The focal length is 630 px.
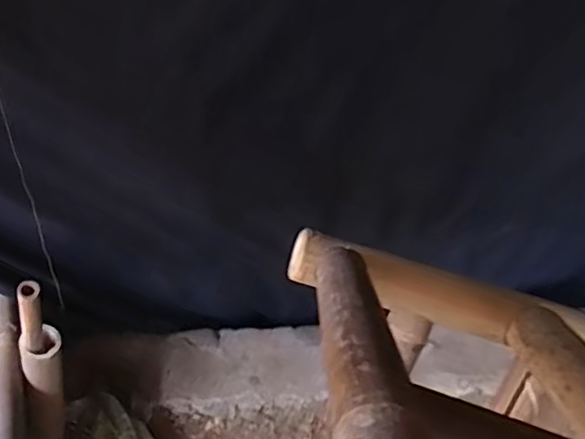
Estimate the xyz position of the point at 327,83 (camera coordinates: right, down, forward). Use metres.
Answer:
(0.049, -0.219, 1.061)

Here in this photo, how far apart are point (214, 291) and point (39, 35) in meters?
0.744

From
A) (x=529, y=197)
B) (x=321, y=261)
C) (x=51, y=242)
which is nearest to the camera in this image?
(x=321, y=261)

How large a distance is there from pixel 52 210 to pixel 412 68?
653 mm

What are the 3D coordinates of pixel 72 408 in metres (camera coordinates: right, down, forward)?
(-0.499, 0.433, 1.349)

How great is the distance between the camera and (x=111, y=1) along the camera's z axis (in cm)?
89.0

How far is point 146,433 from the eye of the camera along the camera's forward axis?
4.417 feet

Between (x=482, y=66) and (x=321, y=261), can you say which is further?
(x=482, y=66)

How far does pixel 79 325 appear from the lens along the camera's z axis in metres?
1.302

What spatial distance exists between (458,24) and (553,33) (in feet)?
0.615

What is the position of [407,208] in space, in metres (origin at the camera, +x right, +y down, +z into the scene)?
(0.226, -0.020, 1.378)

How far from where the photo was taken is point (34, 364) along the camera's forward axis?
3.508ft

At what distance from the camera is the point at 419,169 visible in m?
1.291

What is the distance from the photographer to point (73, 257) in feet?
3.881

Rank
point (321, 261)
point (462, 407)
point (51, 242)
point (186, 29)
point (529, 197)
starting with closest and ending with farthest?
point (462, 407)
point (321, 261)
point (186, 29)
point (51, 242)
point (529, 197)

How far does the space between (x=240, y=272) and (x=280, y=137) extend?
39.9 centimetres

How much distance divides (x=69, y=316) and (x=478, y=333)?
80.4cm

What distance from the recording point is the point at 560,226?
1.601m

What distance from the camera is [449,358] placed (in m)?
1.552

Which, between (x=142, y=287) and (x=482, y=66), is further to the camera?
(x=142, y=287)

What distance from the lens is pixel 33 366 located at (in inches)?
42.18

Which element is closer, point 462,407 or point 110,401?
point 462,407

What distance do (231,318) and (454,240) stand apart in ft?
1.766
